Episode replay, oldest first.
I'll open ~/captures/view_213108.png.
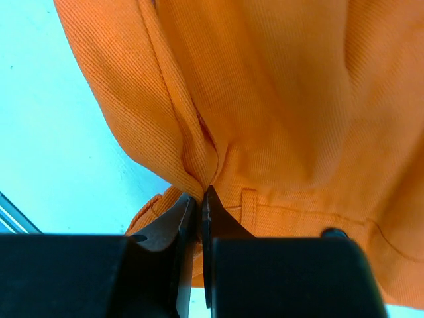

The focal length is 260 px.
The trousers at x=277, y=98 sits 0.17 m from the camera.
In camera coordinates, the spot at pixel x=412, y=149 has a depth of 0.17 m.
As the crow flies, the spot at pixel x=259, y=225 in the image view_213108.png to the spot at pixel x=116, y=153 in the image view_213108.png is 0.14 m.
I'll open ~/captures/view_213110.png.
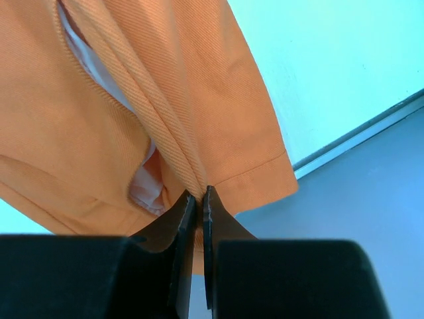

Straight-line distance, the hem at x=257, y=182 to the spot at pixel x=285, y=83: 0.09 m.
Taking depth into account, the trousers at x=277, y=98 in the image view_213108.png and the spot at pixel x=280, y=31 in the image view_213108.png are 0.04 m apart.
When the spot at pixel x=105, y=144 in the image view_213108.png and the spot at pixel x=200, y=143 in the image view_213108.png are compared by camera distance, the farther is the spot at pixel x=105, y=144 in the image view_213108.png.
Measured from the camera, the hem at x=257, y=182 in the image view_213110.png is 0.21 m away.
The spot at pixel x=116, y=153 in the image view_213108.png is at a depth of 0.23 m.
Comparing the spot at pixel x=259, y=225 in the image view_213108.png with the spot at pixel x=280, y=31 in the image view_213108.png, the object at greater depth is the spot at pixel x=259, y=225 in the image view_213108.png.
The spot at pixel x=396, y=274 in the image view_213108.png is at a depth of 0.20 m.
